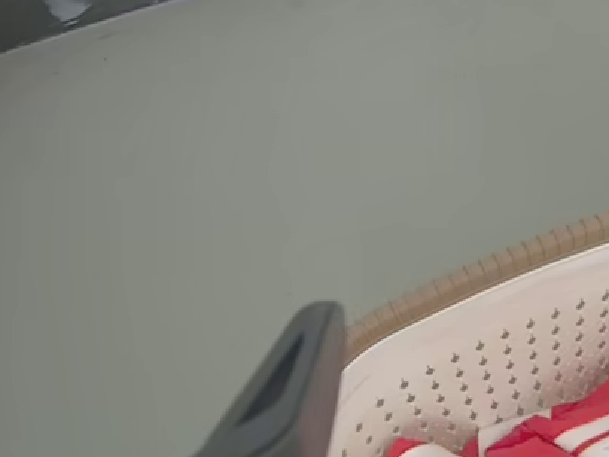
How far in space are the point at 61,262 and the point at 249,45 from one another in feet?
0.732

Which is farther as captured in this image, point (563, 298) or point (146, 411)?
point (146, 411)

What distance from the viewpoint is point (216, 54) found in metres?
0.632

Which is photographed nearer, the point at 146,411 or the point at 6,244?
the point at 146,411

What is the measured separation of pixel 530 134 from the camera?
1.659 ft

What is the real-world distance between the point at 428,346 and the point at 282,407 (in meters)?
0.223

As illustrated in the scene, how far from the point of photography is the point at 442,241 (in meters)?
0.479

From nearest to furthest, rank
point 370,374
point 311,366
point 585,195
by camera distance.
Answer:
point 311,366 < point 370,374 < point 585,195

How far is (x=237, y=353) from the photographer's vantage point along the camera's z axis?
1.575 feet

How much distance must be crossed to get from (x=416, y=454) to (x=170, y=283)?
0.248 m

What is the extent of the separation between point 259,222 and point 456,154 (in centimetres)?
14.6

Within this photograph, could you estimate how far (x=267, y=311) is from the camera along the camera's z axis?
489mm

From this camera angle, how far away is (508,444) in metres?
0.342

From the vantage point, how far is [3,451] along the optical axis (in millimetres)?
490

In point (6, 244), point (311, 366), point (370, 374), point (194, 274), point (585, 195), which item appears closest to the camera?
point (311, 366)

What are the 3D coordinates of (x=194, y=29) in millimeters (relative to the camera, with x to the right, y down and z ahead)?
(-86, -166, 656)

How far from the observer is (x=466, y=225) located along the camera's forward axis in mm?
482

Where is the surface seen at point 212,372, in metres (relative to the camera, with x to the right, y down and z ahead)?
(-0.055, 0.091, 0.477)

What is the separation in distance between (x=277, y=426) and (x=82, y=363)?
45.3 centimetres

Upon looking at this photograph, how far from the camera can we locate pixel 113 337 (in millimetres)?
513

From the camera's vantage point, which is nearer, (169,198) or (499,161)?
(499,161)

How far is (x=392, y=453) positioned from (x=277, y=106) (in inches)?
12.85

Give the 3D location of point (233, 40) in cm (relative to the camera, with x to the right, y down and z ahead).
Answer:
(-5.3, -15.4, 63.6)
